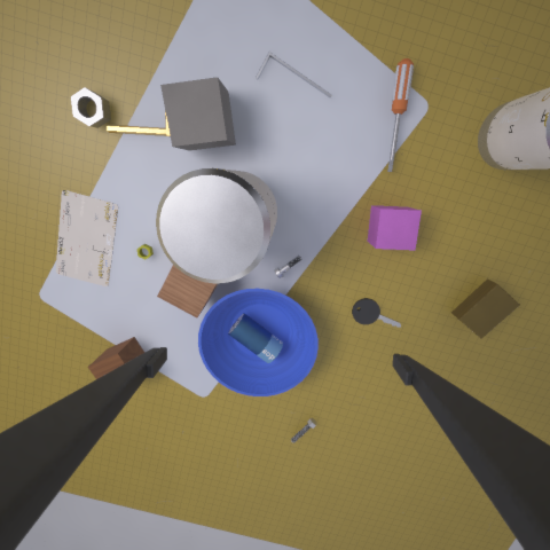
> how far should the hand go to the side and up or down to be in front of the bowl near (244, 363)
1) right 4 centimetres / down 11 centimetres
2) left 4 centimetres / down 11 centimetres
3) right 4 centimetres / up 11 centimetres
4) left 4 centimetres / up 11 centimetres
2)
> If I wanted my jaws lined up with the block near (393, 227), how far would I slide sideways?
1) left 9 centimetres
2) right 9 centimetres
2)
> how far ahead of the gripper tips is the block near (393, 227) along its axis
1) 30 centimetres
2) 17 centimetres
2)
> How much reach is still needed along the approach axis to get level with the key near (370, 313)?
1) 21 centimetres
2) 10 centimetres
3) 5 centimetres
1)
